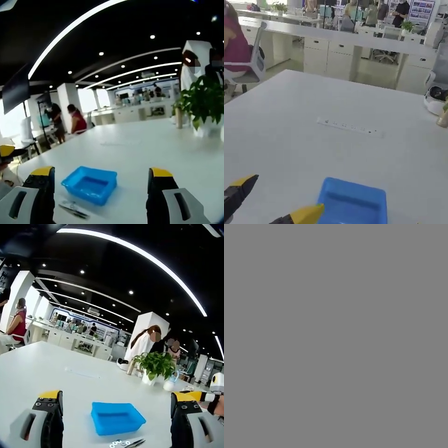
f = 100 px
### Checking: how far is the container located at (89, 182) from my camera right now?
0.30m

### Checking: how far is the point at (55, 132) from my camera right now?
2.15m

### Checking: how far is the point at (141, 160) from my camera right now?
0.39m

### Checking: how far is the point at (17, 113) from my camera right now?
2.51m

### Checking: how far is the point at (177, 176) from my camera right now?
0.23m

### Checking: how far is the point at (28, 92) from my camera right now?
0.59m

